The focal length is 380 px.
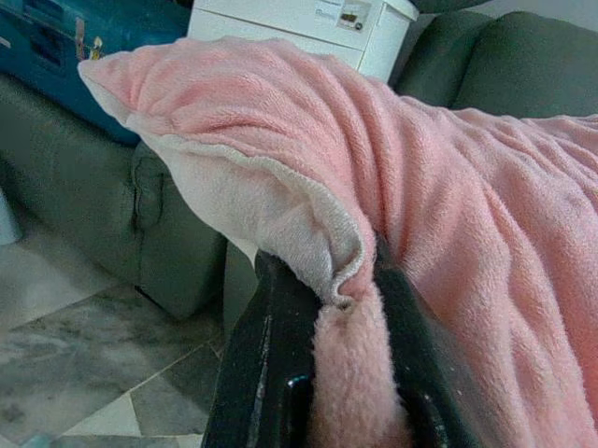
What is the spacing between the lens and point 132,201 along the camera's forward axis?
2.645ft

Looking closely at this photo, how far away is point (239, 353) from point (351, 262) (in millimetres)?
24

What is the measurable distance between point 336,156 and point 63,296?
1164 millimetres

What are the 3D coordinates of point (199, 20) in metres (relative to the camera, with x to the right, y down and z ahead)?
(-0.206, -0.403, 0.747)

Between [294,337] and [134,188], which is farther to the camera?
[134,188]

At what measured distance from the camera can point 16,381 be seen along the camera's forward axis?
849 millimetres

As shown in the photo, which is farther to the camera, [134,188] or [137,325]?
[137,325]

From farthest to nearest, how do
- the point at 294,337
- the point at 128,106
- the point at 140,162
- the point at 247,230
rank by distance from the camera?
the point at 140,162 → the point at 128,106 → the point at 247,230 → the point at 294,337

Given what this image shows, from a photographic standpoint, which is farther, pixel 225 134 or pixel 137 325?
pixel 137 325

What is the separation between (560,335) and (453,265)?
0.027m

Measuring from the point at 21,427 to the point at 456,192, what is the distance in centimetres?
102.3

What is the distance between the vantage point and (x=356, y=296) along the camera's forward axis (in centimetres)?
6.4

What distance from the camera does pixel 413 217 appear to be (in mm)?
95

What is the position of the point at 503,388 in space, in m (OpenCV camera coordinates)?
(0.037, 0.030, 0.070)

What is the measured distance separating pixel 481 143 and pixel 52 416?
1010 millimetres

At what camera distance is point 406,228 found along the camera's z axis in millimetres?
95

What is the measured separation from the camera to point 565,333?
89 mm

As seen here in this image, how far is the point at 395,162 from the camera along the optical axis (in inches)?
3.97

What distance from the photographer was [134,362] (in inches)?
37.05

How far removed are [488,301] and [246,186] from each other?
0.059 metres

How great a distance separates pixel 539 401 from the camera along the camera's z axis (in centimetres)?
7.5

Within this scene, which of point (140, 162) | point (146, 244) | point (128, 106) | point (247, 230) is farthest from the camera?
point (146, 244)

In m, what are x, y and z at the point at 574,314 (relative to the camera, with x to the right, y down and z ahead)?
(0.064, 0.021, 0.090)
